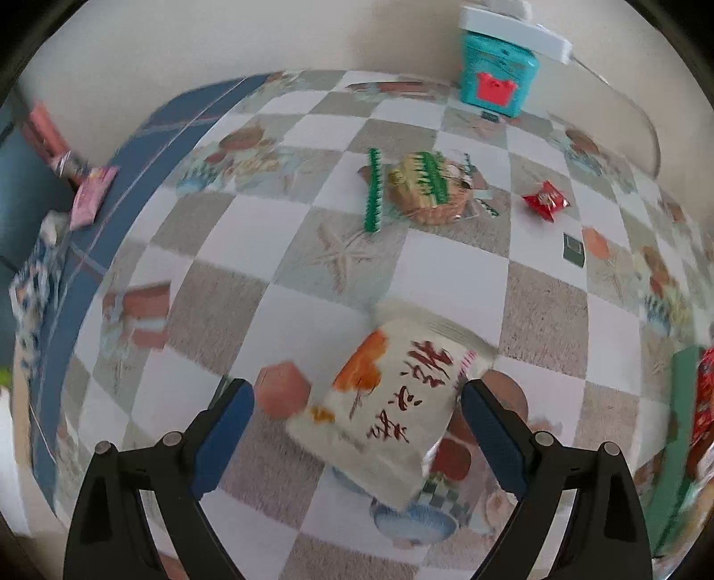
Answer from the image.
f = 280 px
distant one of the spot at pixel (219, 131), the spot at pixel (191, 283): The spot at pixel (219, 131).
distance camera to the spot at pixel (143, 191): 21.5 cm.
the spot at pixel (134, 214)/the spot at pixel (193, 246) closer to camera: The spot at pixel (193, 246).
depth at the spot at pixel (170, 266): 17.0 cm.
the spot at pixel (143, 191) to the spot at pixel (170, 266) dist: 14.4 cm.
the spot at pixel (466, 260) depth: 15.3 cm.
